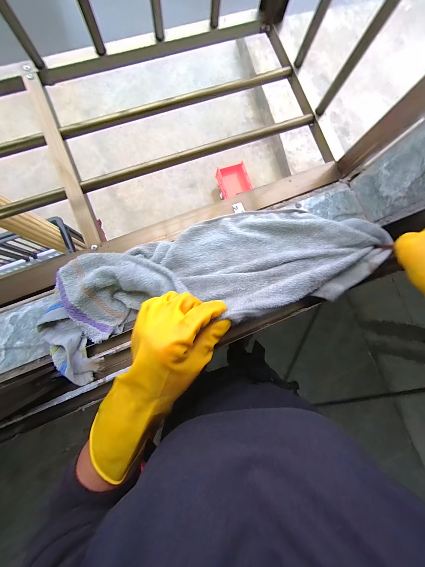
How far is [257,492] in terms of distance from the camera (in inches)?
6.30

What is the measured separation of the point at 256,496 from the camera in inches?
6.24

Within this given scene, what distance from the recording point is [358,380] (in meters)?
1.343

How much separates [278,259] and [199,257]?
0.131 meters

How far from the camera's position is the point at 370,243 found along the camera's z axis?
1.134ft

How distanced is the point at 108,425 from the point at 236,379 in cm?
21.1

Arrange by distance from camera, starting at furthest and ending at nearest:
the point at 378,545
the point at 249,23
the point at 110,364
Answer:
the point at 249,23, the point at 110,364, the point at 378,545

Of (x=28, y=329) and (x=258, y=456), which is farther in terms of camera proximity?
(x=28, y=329)

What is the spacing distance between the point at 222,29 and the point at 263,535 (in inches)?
29.84

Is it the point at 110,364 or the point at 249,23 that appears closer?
the point at 110,364

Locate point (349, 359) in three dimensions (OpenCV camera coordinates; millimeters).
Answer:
(895, 492, 1364)

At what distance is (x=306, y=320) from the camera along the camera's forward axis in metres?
1.344

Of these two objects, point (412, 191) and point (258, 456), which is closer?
point (258, 456)

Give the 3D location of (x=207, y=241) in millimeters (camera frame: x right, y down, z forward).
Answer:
(-9, -73, 362)

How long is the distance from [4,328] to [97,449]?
0.794 feet

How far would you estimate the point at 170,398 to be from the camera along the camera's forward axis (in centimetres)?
20.6

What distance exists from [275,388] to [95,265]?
35.3 centimetres

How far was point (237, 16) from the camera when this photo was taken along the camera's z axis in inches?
16.89

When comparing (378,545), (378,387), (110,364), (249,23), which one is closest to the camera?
(378,545)

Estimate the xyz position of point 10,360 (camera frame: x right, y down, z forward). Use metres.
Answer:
(-0.305, 0.116, 0.315)

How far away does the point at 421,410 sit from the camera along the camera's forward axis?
1.212m

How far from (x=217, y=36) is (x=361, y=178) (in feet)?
1.428

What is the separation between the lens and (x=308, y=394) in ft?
4.279
